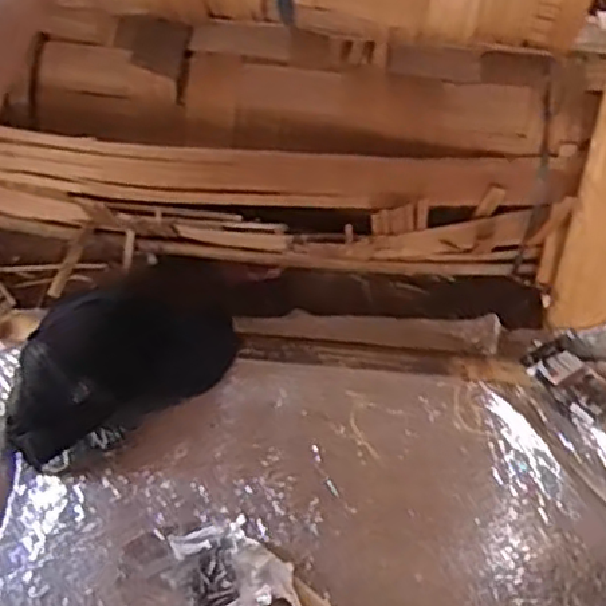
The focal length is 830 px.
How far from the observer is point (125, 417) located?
37.22 inches

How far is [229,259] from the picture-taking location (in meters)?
1.056

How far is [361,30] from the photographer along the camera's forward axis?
89.6cm

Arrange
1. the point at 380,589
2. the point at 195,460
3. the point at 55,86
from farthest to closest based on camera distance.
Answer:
1. the point at 55,86
2. the point at 195,460
3. the point at 380,589

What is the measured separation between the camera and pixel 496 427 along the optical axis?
93.8 cm

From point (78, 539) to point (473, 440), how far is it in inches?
17.03

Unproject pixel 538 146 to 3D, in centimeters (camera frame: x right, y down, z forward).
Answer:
(28.0, -18.6, 98.1)

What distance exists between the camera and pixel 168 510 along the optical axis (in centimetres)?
87.6

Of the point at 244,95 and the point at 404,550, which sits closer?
the point at 404,550

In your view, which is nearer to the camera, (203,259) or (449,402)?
(449,402)

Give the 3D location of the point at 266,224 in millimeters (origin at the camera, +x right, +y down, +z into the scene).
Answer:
(-42, -90, 955)

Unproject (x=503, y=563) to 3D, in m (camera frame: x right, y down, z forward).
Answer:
(0.195, 0.254, 0.804)

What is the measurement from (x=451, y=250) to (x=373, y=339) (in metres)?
0.149

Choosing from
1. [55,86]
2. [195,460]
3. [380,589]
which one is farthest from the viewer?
[55,86]

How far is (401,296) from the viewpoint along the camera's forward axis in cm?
115.8

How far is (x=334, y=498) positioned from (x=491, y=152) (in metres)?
0.445

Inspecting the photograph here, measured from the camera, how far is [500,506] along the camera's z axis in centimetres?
86.1

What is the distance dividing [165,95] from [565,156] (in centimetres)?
47.4

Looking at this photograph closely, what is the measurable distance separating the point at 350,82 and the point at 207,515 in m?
0.520

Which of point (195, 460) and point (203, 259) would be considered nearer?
point (195, 460)

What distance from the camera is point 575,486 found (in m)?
0.871

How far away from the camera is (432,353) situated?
103.1 cm

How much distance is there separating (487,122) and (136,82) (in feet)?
1.378
